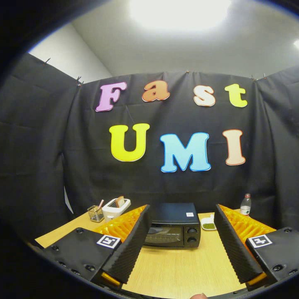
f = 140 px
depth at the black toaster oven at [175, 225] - 0.439 m
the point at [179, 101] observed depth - 1.100 m
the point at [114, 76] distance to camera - 1.334 m
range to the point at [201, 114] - 1.041 m
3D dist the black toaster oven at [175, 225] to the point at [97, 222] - 0.554 m
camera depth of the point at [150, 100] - 1.163 m
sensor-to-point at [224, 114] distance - 1.003 m
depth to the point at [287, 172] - 0.547 m
